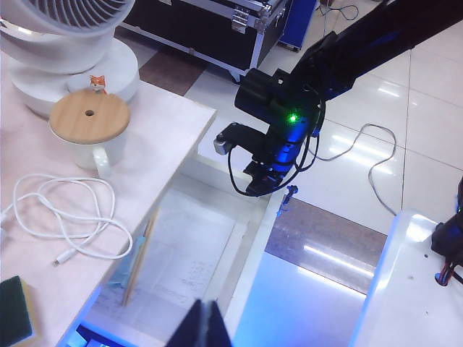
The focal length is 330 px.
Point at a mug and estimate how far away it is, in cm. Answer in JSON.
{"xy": [91, 127], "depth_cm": 44.9}
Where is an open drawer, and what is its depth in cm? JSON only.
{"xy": [194, 252], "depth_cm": 62.6}
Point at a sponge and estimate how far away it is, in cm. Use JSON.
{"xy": [12, 311], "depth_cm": 34.4}
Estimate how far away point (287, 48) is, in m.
2.275
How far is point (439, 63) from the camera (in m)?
2.441
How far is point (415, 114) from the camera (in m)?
2.008
